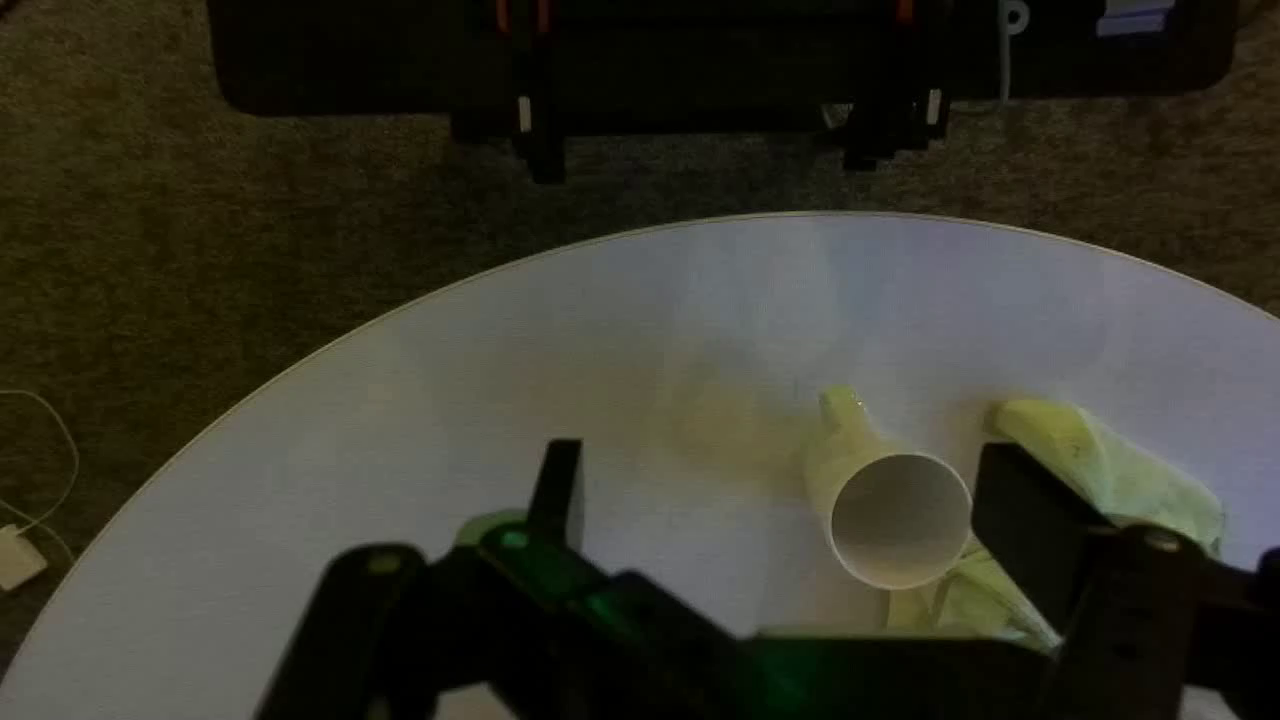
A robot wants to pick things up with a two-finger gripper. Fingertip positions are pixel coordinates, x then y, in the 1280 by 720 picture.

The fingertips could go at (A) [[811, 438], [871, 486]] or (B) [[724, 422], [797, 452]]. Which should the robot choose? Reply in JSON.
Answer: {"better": "A", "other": "misses"}

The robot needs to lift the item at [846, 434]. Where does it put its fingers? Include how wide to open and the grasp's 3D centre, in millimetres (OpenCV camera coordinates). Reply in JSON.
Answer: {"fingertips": [[807, 440], [871, 491]], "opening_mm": 53, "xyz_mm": [121, 63, 454]}

